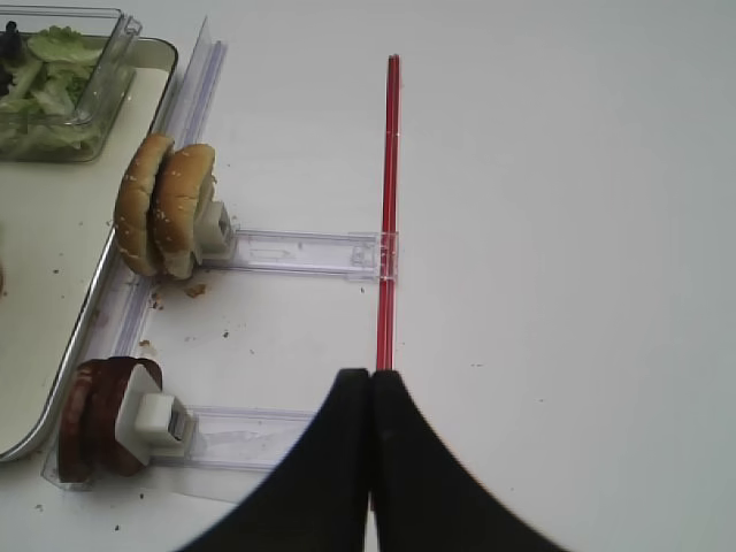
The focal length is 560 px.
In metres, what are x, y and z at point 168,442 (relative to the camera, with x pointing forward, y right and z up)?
(0.290, -0.104, -0.094)

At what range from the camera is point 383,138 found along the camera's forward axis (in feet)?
1.50

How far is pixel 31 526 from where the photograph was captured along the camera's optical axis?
29.1 centimetres

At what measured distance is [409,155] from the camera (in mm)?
447

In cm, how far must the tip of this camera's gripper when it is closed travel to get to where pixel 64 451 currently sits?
20.9

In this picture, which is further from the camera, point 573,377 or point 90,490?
point 573,377

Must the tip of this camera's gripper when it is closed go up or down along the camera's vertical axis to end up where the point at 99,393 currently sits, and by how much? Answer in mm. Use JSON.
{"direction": "down", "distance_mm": 31}

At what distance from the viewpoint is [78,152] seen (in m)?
0.42

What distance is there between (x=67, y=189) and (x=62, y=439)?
21.5 centimetres

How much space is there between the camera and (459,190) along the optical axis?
0.43 meters

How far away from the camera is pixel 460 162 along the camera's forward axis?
1.456 feet

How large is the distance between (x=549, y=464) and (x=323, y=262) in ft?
0.61

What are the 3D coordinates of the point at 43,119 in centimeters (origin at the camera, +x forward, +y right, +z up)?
(39.4, -22.8, 9.7)

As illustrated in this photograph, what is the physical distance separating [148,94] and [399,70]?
215 mm

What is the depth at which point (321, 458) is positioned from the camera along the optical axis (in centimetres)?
8.2

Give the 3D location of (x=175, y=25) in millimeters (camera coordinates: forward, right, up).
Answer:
(525, -182, 216)

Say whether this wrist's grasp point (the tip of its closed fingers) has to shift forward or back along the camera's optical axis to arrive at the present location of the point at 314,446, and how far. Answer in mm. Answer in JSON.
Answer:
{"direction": "back", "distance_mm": 34}

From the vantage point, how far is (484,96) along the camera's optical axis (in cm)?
49.0

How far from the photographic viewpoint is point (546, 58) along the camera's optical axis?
52.2 centimetres

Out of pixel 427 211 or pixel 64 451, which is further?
pixel 427 211

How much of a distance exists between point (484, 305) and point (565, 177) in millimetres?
141

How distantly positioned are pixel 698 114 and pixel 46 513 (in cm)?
55.8

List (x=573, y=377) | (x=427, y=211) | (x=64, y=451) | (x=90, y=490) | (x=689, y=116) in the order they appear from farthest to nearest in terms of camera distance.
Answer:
(x=689, y=116) → (x=427, y=211) → (x=573, y=377) → (x=90, y=490) → (x=64, y=451)

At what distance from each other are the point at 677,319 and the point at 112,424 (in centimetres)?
34.4

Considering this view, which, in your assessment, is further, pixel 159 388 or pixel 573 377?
pixel 573 377

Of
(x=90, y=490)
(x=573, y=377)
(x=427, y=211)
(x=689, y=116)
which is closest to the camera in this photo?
(x=90, y=490)

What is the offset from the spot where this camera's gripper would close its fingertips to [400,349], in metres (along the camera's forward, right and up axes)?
(0.231, 0.019, -0.024)
